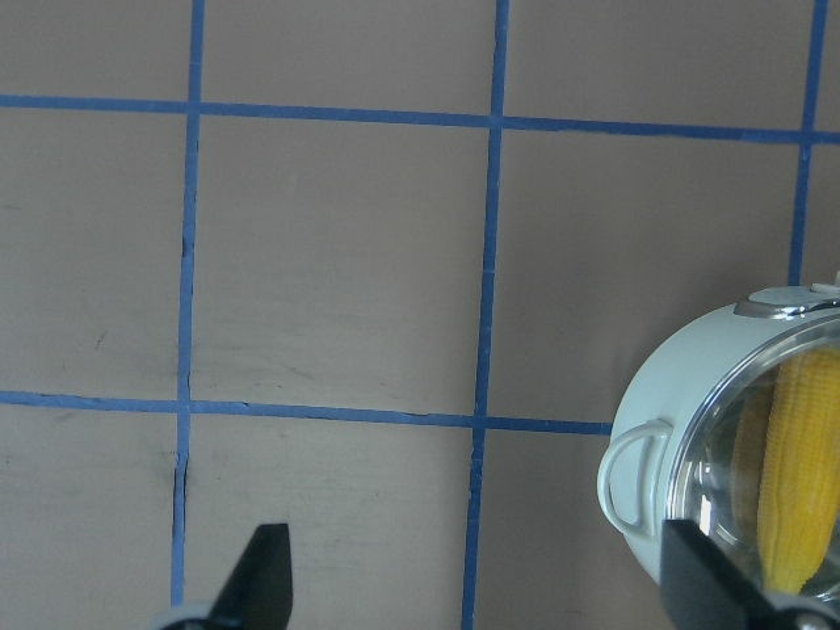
To get my fingers lined up with the lid at [756, 465], which way and how far do I move sideways? I need it in millimeters. right: 234 mm
How far should I advance the hand so its fingertips are level with the lid at [756, 465]? I need it in millimeters. 280 mm
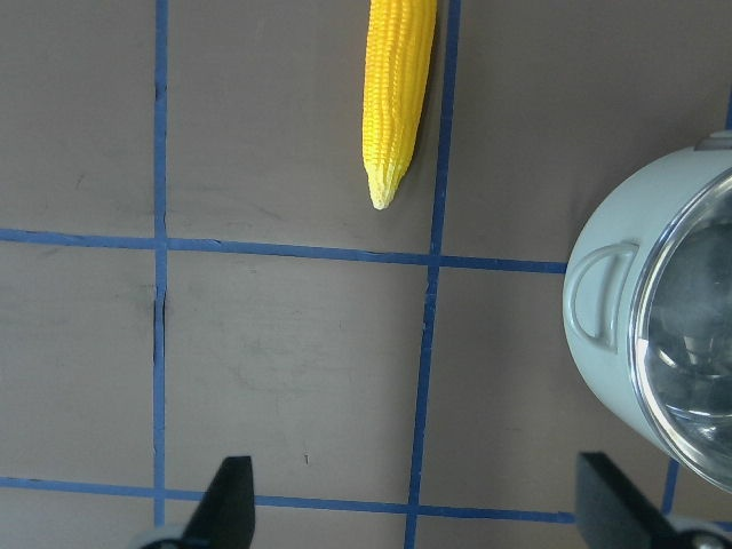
To get my fingers lined up with the lid, which way and how far do I move sideways? I need it in millimeters. right: 238 mm
How far should I advance the hand so its fingertips are level with the pot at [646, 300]? I need it in millimeters. 175 mm
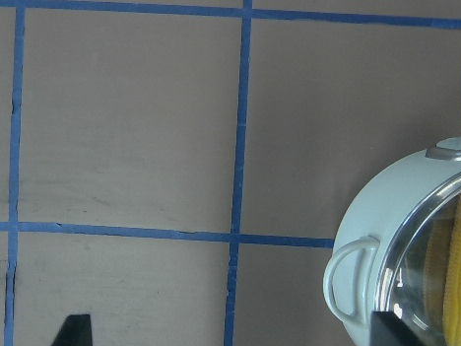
To get my fingers lined up with the lid at [441, 273], which way and how far do I move sideways? I need it in millimeters. right: 232 mm
How far should I advance the hand so its fingertips are level with the lid at [441, 273]? I need it in millimeters. 277 mm
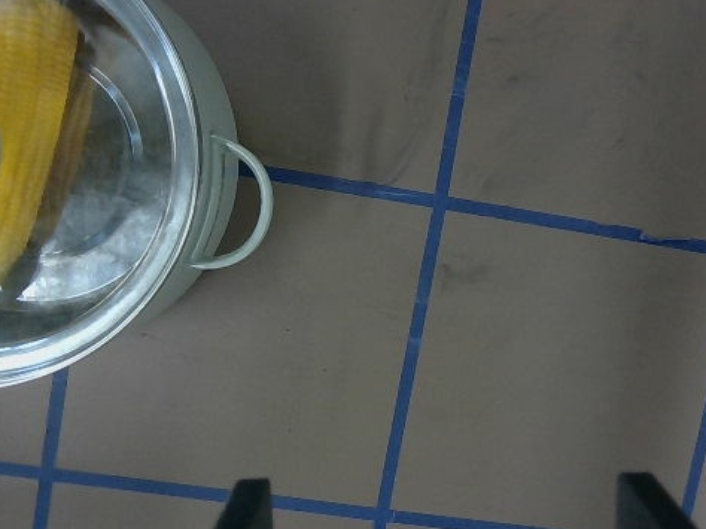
To get my fingers lined up with the lid, which way and how far do I move sideways? I need it in millimeters. left: 205 mm
How far should I advance the hand so its fingertips are level with the lid? I need it in millimeters. 244 mm
